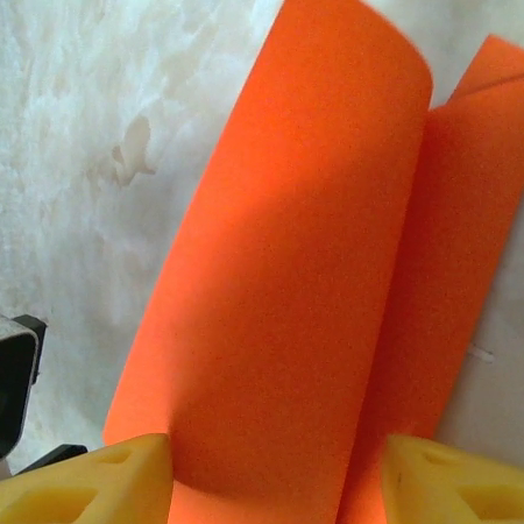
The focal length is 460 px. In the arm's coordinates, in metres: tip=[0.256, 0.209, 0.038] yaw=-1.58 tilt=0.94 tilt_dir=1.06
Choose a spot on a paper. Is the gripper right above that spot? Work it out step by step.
Paper: pixel (298, 291)
Where the gripper would land: (278, 457)
Gap right in the picture: about 0.009 m
Gap up in the picture: about 0.034 m
Picture right, in the arm's axes = (cos(yaw), sin(yaw)) = (cos(-1.58), sin(-1.58)) = (-0.009, -1.000)
Picture up, in the arm's axes = (-sin(yaw), cos(yaw)) = (1.000, -0.009)
Move = gap right * picture right + gap up * picture up = 0.009 * (-0.009, -1.000) + 0.034 * (1.000, -0.009) = (0.034, -0.009) m
Goal = tip + move = (0.256, 0.209) + (0.034, -0.009) = (0.290, 0.200) m
Distance to move = sqrt(0.034^2 + (-0.009)^2) = 0.035 m
Lined up (within 0.02 m)? 0.035 >= 0.02, so no
